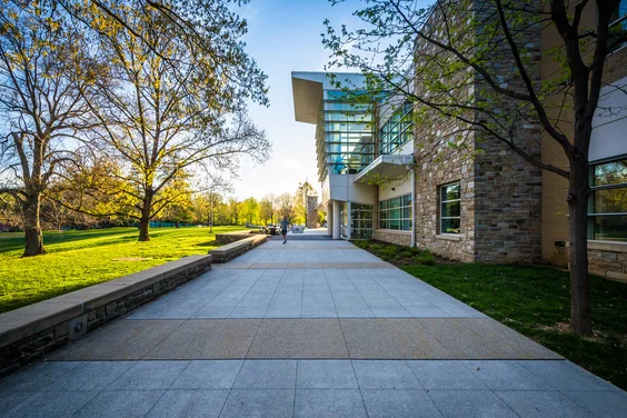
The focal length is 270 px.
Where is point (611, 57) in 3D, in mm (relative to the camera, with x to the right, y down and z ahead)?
(8078, -4118, 7642)

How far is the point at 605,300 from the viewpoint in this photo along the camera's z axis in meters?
5.86

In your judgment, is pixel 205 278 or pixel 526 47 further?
pixel 526 47

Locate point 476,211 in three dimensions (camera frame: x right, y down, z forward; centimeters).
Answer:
(587, 9, 1009)

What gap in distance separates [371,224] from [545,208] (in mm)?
13502

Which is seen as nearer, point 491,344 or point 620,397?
point 620,397

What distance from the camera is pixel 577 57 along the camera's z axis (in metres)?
4.32

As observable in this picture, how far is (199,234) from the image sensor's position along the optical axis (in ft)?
103

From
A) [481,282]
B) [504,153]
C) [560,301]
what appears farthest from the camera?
[504,153]

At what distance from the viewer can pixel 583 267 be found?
4263 millimetres

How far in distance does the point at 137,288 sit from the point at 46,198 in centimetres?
1116

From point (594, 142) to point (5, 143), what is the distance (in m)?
19.9

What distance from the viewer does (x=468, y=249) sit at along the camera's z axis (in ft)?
34.1

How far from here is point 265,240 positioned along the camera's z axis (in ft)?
70.5

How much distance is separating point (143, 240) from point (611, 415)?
22.8 metres

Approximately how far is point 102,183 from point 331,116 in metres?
17.8

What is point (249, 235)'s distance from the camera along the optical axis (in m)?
21.8

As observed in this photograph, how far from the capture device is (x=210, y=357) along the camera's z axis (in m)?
3.46

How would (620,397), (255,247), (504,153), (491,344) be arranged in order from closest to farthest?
1. (620,397)
2. (491,344)
3. (504,153)
4. (255,247)

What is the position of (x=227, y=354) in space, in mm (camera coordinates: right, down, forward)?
(-1125, 1884, 3549)

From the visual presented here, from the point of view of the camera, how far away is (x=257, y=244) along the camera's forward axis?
18.0m

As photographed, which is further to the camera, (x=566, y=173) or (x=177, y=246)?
(x=177, y=246)

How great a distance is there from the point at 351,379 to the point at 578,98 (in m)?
5.31
